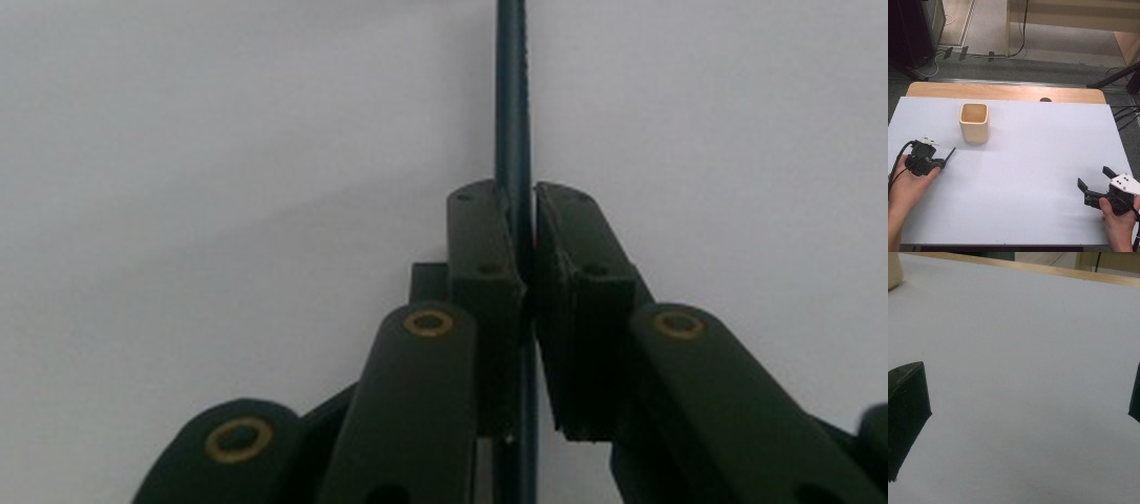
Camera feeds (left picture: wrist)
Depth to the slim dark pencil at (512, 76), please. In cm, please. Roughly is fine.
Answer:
About 12 cm.
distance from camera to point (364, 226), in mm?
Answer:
About 121 mm.
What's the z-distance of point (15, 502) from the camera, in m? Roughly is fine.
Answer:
About 0.11 m.
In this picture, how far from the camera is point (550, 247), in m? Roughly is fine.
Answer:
About 0.09 m.
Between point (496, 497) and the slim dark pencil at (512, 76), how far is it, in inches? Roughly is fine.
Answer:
About 3 in.
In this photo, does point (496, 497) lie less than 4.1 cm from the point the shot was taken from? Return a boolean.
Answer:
False
